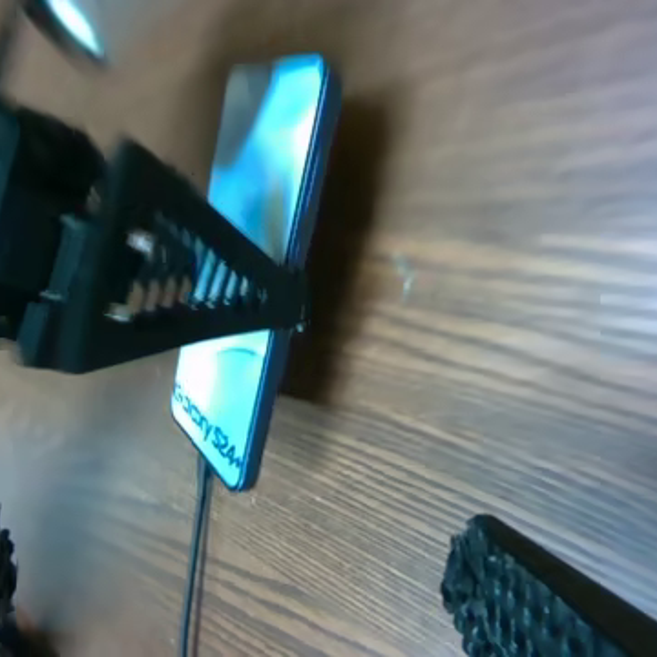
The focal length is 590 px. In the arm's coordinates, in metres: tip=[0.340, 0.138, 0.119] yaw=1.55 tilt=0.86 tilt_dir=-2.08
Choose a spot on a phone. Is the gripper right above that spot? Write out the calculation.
Phone: at (280, 110)
Going straight down, the gripper lands at: (543, 419)
Offset right in the image: about -0.077 m
Offset up in the image: about 0.103 m
Image right, in the arm's axes = (cos(yaw), sin(yaw)) = (cos(1.55), sin(1.55)) = (0.021, 1.000)
Image up, in the arm's axes = (-sin(yaw), cos(yaw)) = (-1.000, 0.021)
Move = offset right * image right + offset up * image up = -0.077 * (0.021, 1.000) + 0.103 * (-1.000, 0.021) = (-0.105, -0.075) m
Target = tip + move = (0.340, 0.138) + (-0.105, -0.075) = (0.235, 0.063) m
Length of the move = sqrt((-0.105)^2 + (-0.075)^2) = 0.129 m
Lined up (within 0.02 m)? 0.129 >= 0.02, so no
